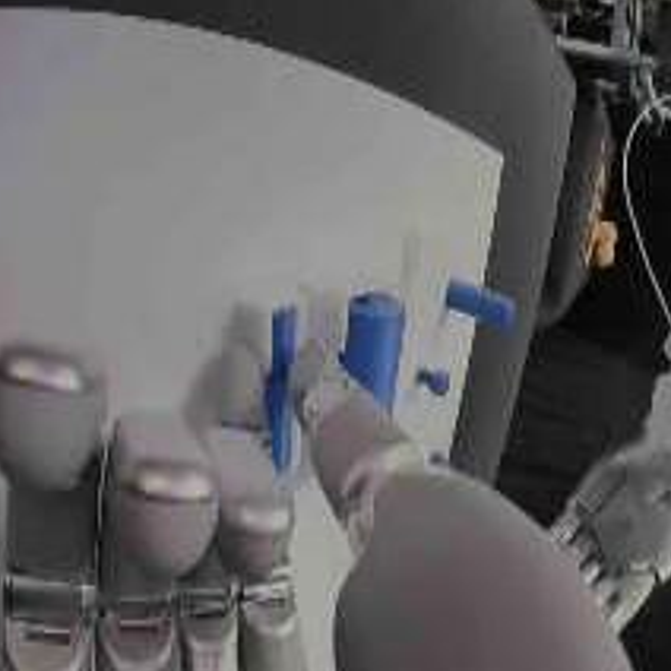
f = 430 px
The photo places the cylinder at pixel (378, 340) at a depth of 0.162 m.
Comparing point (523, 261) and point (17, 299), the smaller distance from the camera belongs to point (17, 299).
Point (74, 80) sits 0.084 m from the camera.
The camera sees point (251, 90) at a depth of 0.127 m.
